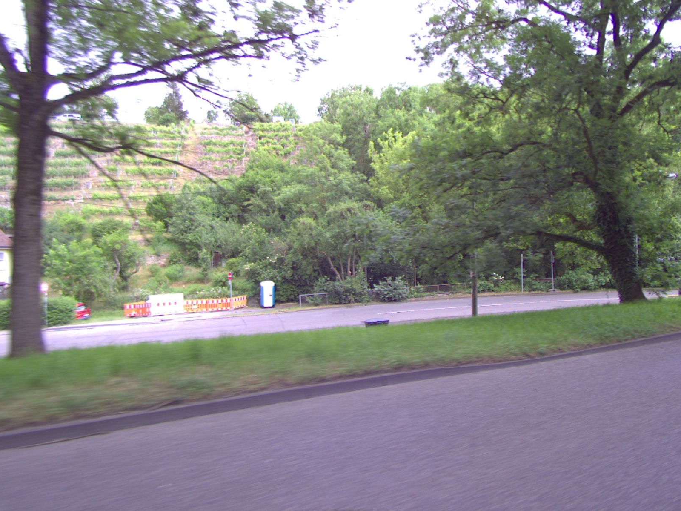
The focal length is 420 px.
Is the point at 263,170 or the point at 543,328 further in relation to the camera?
the point at 263,170

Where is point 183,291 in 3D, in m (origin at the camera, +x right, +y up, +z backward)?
(-14.97, -3.27, -40.36)

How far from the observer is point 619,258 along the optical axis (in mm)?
13571

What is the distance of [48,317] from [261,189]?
88.6 feet

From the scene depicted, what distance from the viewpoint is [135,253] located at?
135 ft

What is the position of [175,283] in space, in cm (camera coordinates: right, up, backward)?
(-1693, -282, -4351)

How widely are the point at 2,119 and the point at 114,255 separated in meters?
34.9

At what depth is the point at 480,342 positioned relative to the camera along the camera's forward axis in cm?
650

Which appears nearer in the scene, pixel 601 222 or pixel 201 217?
pixel 601 222

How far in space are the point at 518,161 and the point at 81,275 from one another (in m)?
34.6

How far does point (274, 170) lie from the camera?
60.3 metres

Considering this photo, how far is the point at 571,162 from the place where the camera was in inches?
472

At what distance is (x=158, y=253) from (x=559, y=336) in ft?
158

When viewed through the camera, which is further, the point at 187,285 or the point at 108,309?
the point at 187,285

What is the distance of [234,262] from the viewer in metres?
45.4

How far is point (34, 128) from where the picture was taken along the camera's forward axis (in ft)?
21.3

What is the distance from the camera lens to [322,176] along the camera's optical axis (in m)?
36.3

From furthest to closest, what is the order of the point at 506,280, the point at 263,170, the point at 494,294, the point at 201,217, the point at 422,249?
the point at 263,170
the point at 201,217
the point at 506,280
the point at 494,294
the point at 422,249

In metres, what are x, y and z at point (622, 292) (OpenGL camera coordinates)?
(9.25, -1.18, -13.56)

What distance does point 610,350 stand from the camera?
6.99 metres

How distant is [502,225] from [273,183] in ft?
146

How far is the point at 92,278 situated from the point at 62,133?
105ft

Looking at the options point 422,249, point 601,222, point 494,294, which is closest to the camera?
point 422,249
